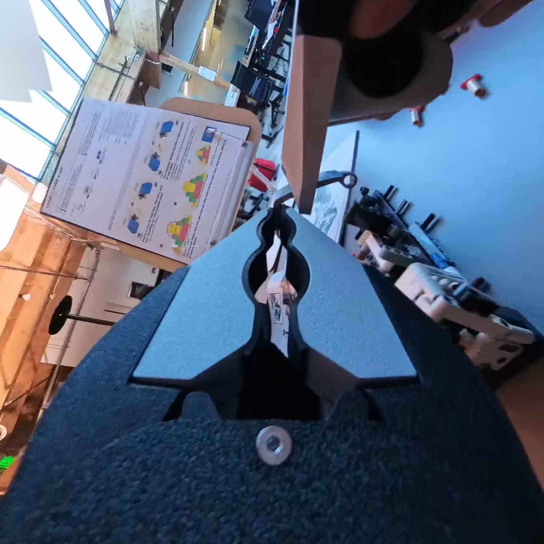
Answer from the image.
The depth of the surface at [439, 419] is 6.0 cm.
The surface at [497, 80] has a depth from the camera of 20.4 cm.
The z-distance from the camera to the surface at [135, 459] is 5.2 cm.
Depth-wise, the surface at [145, 218] exceeds the surface at [391, 398] by 52.0 cm.
